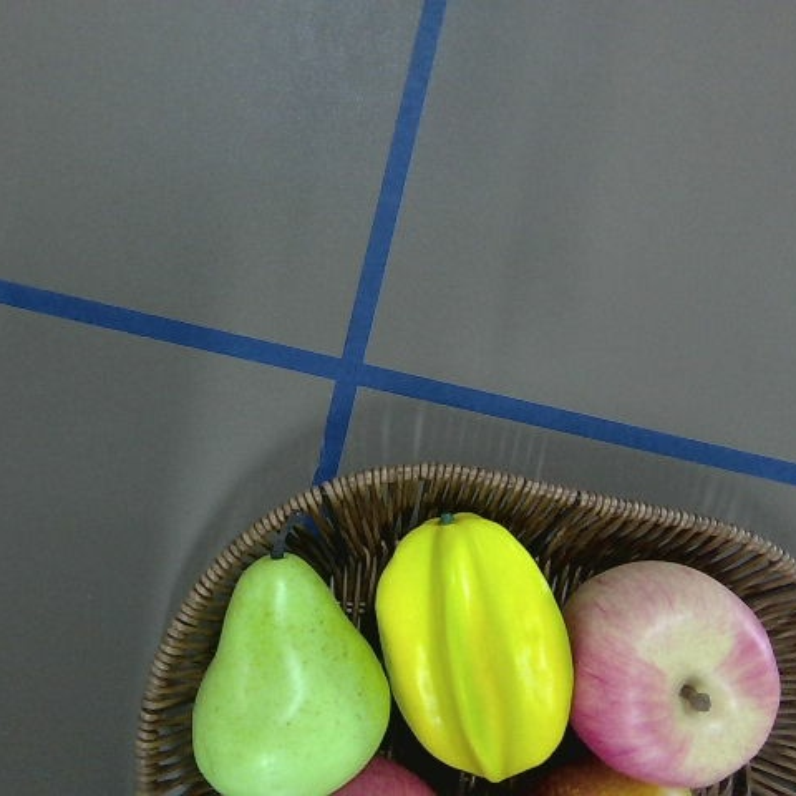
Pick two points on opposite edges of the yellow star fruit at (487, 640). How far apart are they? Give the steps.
Real span ≈ 7.1 cm
Opposite edges: (389, 684), (559, 609)
Span in the image = √((559 − 389)² + (684 − 609)²) = 186 px
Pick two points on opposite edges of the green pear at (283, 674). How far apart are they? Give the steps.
Real span ≈ 6.7 cm
Opposite edges: (204, 674), (383, 674)
Span in the image = 383 − 204 = 179 px
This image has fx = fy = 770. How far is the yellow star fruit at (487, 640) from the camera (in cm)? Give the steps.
Distance = focal length × real span ÷ span in the image = 770 × 7.1 ÷ 186 = 29.4 cm
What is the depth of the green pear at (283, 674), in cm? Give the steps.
Distance = focal length × real span ÷ span in the image = 770 × 6.7 ÷ 179 = 28.8 cm
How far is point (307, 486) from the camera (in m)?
0.342
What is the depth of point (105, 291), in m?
0.333
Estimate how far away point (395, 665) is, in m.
0.293
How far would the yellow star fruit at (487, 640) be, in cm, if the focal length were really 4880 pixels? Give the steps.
Distance = focal length × real span ÷ span in the image = 4880 × 7.1 ÷ 186 = 186.3 cm
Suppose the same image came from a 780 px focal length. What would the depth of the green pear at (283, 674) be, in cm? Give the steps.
Distance = focal length × real span ÷ span in the image = 780 × 6.7 ÷ 179 = 29.2 cm
